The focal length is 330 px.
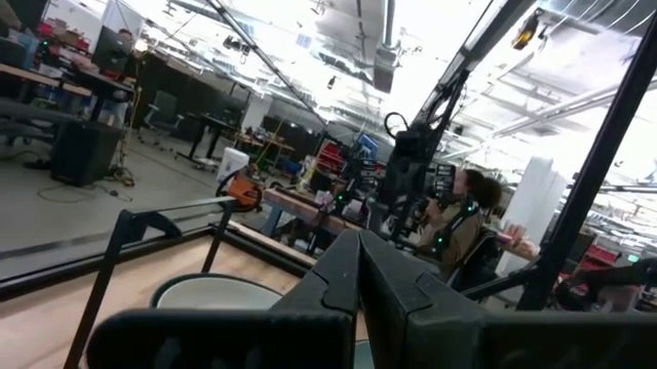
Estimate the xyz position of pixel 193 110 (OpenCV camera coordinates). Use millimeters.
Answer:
(-2163, -1218, 5227)

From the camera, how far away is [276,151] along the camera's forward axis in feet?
17.031

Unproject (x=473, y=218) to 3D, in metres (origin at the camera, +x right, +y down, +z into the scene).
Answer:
(0.853, 0.188, 1.975)

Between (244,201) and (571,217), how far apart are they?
4130 mm

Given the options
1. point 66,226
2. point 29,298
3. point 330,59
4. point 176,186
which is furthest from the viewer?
point 330,59

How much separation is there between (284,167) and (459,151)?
8.942 ft

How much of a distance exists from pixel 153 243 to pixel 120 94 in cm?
403.4

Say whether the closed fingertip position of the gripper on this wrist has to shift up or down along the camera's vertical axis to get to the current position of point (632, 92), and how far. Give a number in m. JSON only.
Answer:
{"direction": "up", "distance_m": 0.212}

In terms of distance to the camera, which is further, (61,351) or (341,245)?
(61,351)

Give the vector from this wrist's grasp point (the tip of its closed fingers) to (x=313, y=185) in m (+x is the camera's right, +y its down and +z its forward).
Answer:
(-0.129, -0.035, 2.232)

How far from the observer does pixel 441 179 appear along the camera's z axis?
0.638 m

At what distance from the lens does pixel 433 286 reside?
0.220 feet

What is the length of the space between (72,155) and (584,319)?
12.595 feet

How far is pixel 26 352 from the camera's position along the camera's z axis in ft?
1.034

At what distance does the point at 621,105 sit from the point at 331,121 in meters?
4.780

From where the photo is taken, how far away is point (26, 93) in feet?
10.262

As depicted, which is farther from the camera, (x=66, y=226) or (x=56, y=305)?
(x=66, y=226)

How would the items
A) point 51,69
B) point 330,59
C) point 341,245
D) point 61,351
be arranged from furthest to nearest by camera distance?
point 330,59 → point 51,69 → point 61,351 → point 341,245

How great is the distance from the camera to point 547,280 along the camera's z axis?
702mm

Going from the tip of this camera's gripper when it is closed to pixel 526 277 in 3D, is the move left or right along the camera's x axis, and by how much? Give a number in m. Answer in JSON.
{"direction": "right", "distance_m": 0.409}

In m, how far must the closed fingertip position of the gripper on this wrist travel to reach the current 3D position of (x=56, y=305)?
0.449

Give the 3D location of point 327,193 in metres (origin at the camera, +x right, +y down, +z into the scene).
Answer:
(-0.017, 0.039, 2.206)

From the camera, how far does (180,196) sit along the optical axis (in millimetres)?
4026

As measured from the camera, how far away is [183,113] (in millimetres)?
5212

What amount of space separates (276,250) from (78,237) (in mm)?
2094

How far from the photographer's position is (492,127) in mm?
4888

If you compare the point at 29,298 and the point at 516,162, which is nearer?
the point at 29,298
